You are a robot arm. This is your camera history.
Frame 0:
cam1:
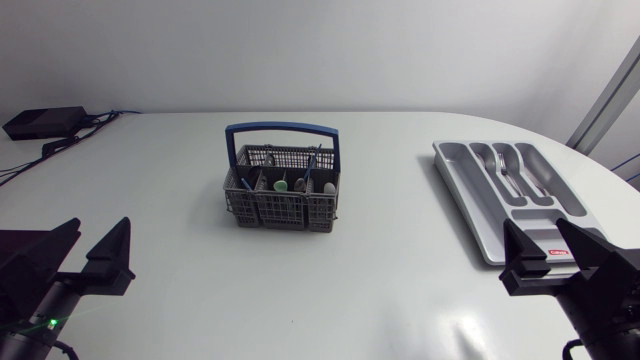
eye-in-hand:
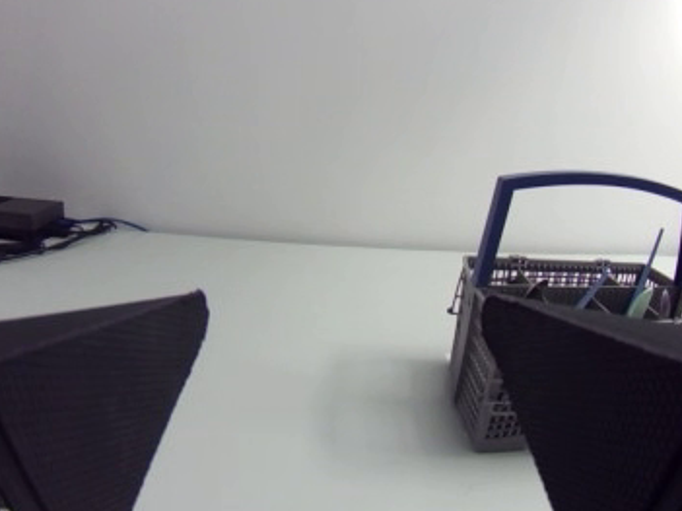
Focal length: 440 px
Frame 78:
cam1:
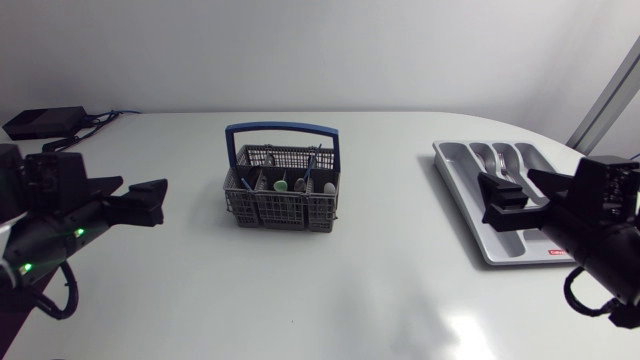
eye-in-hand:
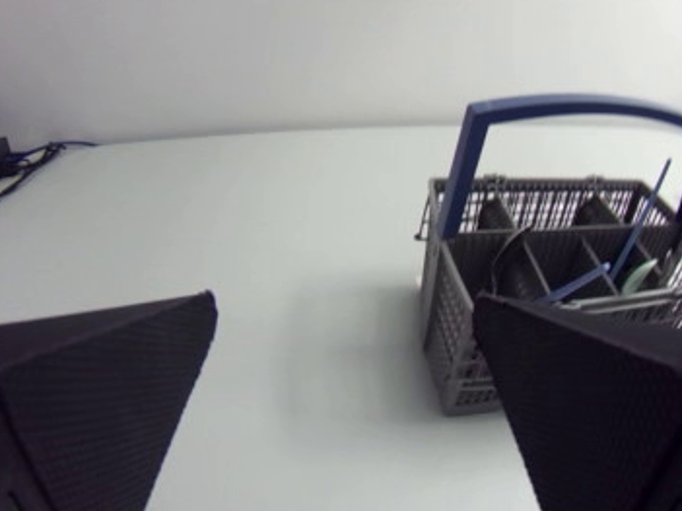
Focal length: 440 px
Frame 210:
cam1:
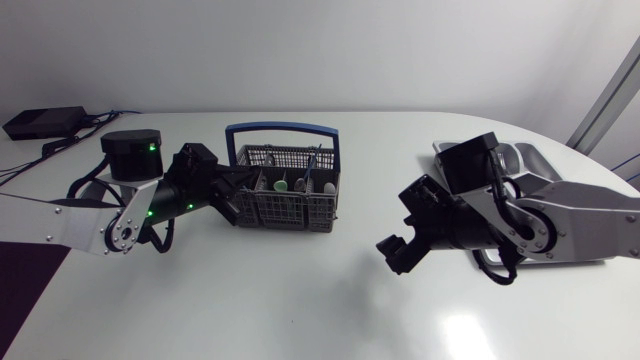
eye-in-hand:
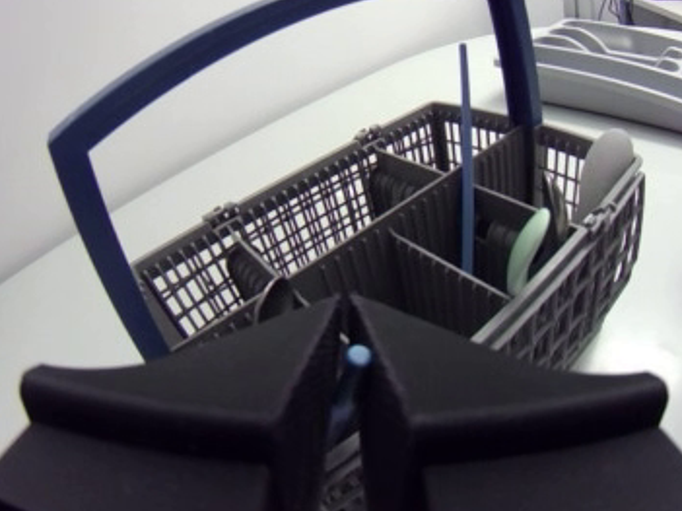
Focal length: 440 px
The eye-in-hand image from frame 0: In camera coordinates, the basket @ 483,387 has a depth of 30.9 centimeters.
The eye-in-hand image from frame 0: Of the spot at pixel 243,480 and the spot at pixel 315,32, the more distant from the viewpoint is the spot at pixel 315,32.
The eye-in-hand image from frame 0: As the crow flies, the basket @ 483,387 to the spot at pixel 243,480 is 18.6 centimeters.
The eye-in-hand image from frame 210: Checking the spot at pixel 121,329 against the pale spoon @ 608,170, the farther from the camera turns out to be the spot at pixel 121,329.
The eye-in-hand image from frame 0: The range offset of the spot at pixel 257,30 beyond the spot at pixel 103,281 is 12.6 centimeters.
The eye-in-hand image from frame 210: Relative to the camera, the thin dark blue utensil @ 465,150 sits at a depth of 19.4 centimeters.
